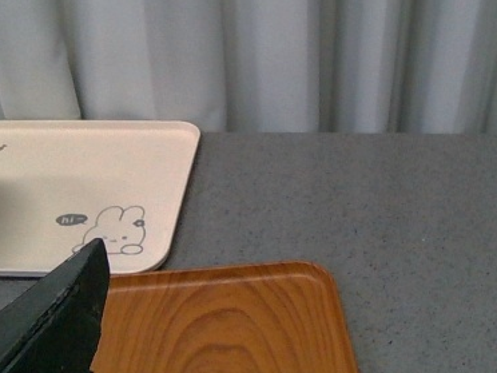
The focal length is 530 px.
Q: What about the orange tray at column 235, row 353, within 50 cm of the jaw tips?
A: yep
